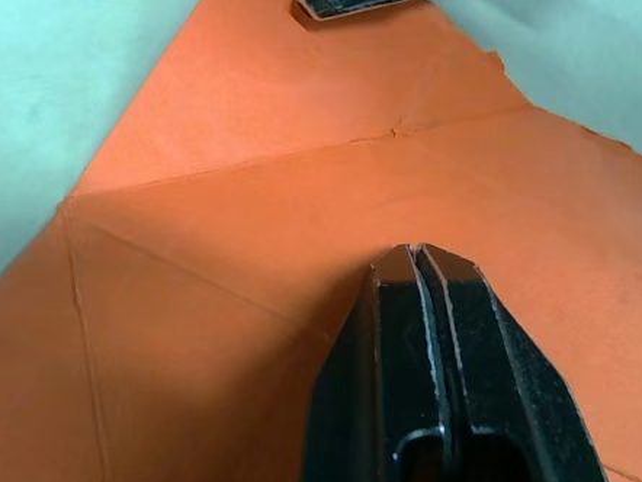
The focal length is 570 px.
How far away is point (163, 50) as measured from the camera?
11.1 cm

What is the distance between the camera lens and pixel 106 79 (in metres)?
0.107

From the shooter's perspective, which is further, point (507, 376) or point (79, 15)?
point (79, 15)

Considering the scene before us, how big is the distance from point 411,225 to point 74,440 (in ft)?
0.208

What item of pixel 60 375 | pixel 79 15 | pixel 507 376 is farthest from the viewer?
pixel 79 15

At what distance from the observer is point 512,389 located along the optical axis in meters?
0.062

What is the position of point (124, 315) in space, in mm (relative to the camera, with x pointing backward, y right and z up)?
(-91, -30, -12)

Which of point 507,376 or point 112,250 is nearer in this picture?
point 507,376

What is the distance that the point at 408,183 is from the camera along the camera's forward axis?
0.109 m

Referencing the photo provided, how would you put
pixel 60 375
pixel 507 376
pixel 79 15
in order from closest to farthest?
pixel 507 376
pixel 60 375
pixel 79 15

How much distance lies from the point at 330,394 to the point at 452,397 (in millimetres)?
14

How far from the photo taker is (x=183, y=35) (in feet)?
0.370

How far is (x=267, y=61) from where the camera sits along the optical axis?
0.368ft

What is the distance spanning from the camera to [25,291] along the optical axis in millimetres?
89

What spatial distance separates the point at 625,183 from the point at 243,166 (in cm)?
8.0

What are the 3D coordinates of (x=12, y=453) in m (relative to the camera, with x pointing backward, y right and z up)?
(-0.078, -0.040, -0.028)

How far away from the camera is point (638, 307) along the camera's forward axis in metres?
0.101

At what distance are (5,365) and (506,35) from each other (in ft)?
0.392

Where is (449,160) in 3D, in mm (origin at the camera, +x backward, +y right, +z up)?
(-112, 26, 16)

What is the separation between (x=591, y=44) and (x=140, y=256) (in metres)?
0.120

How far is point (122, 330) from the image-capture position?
9.0 cm

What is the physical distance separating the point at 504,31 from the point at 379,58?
3.6 cm

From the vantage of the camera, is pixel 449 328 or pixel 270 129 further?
pixel 270 129
